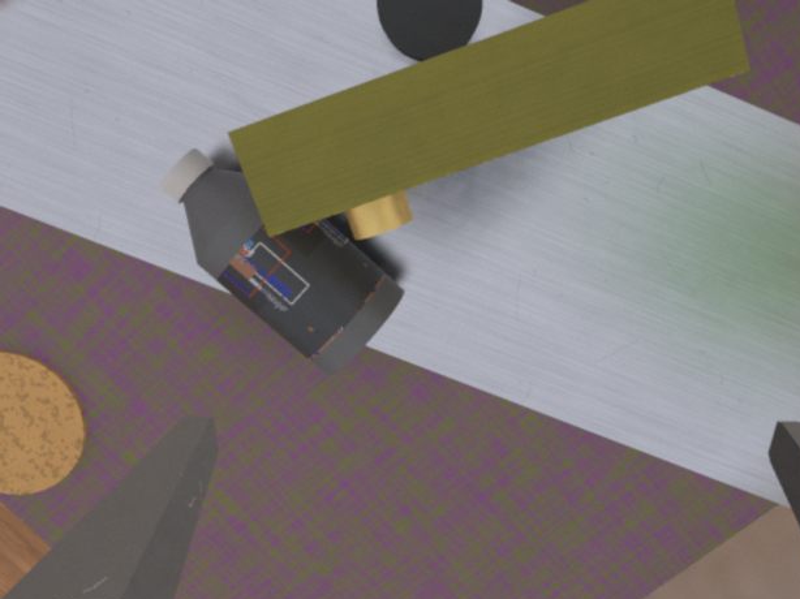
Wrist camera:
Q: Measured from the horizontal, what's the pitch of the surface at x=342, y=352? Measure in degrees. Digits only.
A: 15
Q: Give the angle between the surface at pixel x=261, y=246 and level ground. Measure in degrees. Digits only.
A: 11
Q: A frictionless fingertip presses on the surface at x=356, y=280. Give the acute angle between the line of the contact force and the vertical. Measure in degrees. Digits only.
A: 48
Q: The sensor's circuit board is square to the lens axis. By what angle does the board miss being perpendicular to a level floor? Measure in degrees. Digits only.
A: 76
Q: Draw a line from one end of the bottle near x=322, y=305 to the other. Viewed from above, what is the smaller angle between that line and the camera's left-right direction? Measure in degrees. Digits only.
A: 42
